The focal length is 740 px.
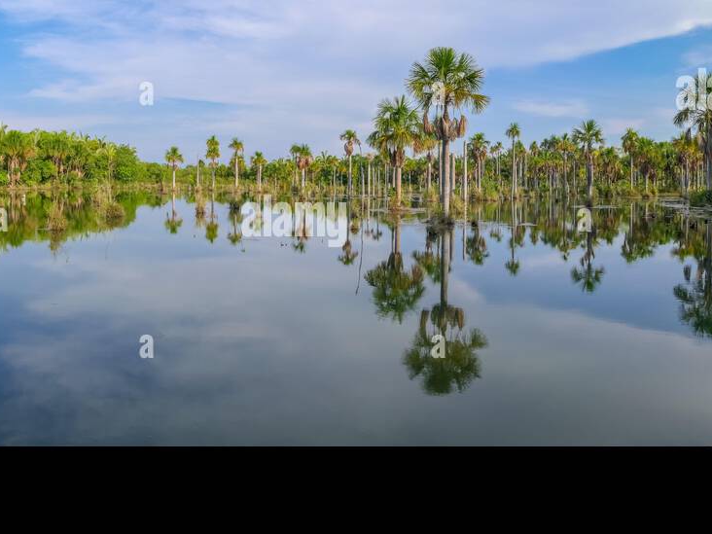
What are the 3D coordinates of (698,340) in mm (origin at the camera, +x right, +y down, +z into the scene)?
(6094, 1321, 13770)

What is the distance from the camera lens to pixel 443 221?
129ft

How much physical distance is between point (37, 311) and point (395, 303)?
7.82m

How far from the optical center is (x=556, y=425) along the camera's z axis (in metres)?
8.81

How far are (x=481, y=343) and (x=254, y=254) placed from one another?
48.6ft

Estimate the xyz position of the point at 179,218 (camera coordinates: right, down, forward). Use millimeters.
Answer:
(-11172, -3080, 45968)

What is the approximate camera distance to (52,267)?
21.7 m

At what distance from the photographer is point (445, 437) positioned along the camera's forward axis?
326 inches

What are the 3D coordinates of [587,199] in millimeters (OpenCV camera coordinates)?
(21745, -6334, 71791)

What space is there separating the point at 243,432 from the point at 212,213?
142ft

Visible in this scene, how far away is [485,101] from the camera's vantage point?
4220 cm

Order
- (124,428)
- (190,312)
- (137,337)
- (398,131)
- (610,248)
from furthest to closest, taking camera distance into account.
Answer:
(398,131) → (610,248) → (190,312) → (137,337) → (124,428)

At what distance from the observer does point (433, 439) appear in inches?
323

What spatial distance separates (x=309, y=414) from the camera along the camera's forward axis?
350 inches

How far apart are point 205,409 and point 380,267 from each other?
48.0 feet

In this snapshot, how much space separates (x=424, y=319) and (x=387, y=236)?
18.9 m

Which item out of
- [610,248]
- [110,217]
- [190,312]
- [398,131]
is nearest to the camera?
[190,312]

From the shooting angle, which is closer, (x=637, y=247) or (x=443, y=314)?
(x=443, y=314)

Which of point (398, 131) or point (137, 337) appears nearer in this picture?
point (137, 337)

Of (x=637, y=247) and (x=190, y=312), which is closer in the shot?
(x=190, y=312)

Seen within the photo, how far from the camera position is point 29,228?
35.1 metres

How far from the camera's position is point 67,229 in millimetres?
35117
